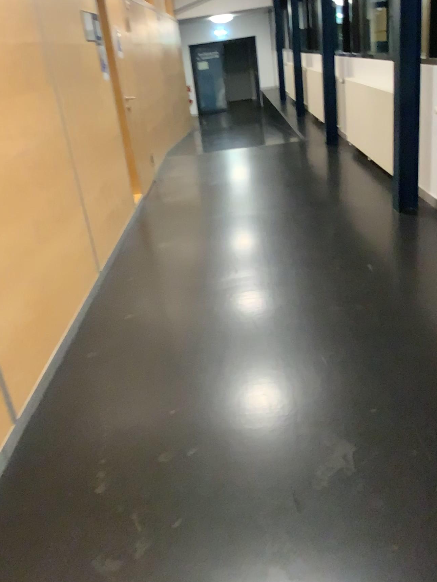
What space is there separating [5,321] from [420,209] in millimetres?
3259

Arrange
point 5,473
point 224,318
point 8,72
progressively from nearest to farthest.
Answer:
point 5,473 < point 8,72 < point 224,318

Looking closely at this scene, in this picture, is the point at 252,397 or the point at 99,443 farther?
the point at 252,397

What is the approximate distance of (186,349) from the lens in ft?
9.21

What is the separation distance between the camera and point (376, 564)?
5.13 feet

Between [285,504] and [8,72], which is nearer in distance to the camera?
[285,504]

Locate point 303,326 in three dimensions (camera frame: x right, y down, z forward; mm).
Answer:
(449, 186, 2871)

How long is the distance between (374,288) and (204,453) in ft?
5.19

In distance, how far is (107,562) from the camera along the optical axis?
168 centimetres

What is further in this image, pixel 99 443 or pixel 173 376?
pixel 173 376

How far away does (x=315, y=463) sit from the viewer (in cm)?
195

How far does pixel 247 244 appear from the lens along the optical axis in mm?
4101

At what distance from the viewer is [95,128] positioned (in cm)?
408

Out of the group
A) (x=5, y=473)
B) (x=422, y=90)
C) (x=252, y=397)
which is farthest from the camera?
(x=422, y=90)

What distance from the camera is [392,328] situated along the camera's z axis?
107 inches

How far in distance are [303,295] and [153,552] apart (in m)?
1.83

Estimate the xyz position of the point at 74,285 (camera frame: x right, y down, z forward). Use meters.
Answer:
(-0.89, -0.03, 3.31)

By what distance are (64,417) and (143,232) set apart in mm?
2560

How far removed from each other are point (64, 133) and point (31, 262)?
3.67 feet

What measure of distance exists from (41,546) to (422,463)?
130 centimetres

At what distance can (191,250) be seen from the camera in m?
4.17

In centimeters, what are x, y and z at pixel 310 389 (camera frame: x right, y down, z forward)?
(40, 43, 235)

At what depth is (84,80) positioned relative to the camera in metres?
3.95
